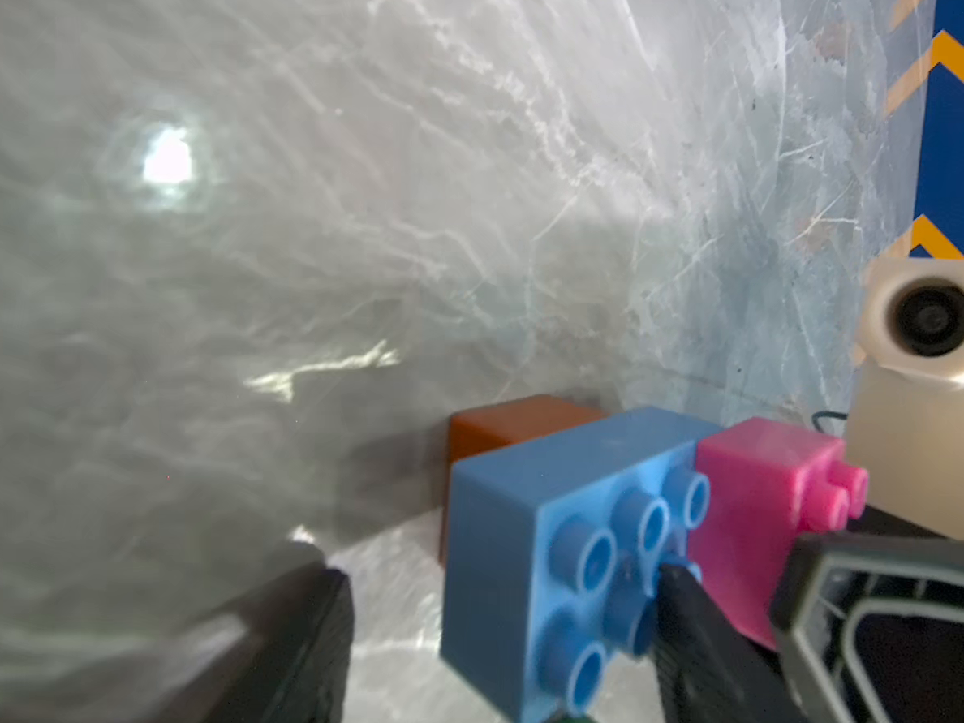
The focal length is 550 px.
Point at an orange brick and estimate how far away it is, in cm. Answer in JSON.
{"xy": [482, 429], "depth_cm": 10.9}
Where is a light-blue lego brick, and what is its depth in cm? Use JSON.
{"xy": [574, 507], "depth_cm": 8.4}
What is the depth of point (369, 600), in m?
0.10
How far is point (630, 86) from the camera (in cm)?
14.8
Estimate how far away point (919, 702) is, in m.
0.11
